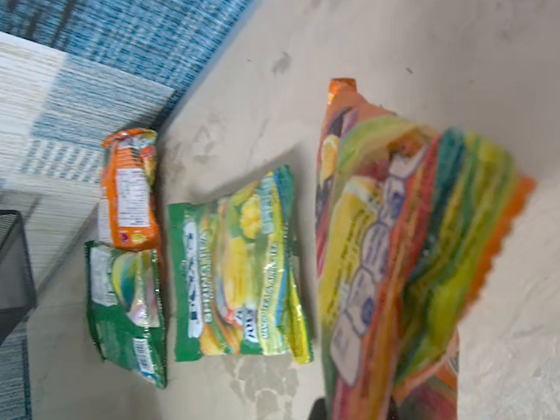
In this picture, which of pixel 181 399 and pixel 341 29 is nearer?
pixel 341 29

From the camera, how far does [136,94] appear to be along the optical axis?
1.673ft

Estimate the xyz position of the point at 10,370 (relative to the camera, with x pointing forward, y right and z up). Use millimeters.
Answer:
(895, -490, -278)

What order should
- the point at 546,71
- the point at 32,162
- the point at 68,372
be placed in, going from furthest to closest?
1. the point at 68,372
2. the point at 32,162
3. the point at 546,71

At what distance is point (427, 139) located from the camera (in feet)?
0.273

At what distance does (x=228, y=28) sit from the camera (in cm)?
45.6

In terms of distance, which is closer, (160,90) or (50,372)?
(160,90)

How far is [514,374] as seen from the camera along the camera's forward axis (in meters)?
0.206

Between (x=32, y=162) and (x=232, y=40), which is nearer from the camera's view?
(x=232, y=40)

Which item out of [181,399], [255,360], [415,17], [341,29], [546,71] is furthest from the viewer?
[181,399]

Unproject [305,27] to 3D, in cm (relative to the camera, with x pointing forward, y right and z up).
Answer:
(34.0, 2.3, 14.2)

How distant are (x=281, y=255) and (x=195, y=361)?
0.598 ft

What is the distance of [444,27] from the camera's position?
0.245 m

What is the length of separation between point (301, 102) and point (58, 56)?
0.261 m

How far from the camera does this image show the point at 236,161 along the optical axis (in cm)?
40.2

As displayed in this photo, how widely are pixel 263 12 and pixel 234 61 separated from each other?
0.055 meters

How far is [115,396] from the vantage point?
1.852 ft

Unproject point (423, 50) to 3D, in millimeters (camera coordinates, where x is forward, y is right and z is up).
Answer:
(256, 94, 98)

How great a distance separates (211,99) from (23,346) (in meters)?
0.730

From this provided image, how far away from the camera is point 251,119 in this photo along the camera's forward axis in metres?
0.389

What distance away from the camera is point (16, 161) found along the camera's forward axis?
56.2cm

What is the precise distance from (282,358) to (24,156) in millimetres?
409

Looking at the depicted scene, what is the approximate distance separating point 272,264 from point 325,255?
22.4cm
